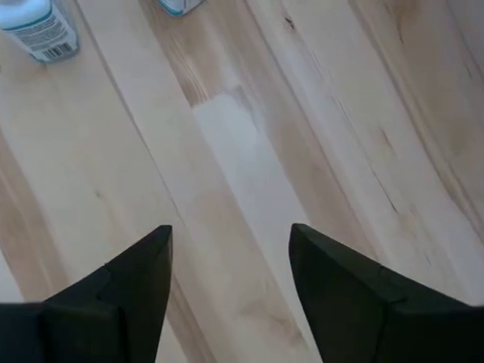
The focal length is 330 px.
The end effector reaches the small bottle at (32,20) with its fingertips after moving 11.4 cm left, 7.9 cm up and 12.5 cm forward.
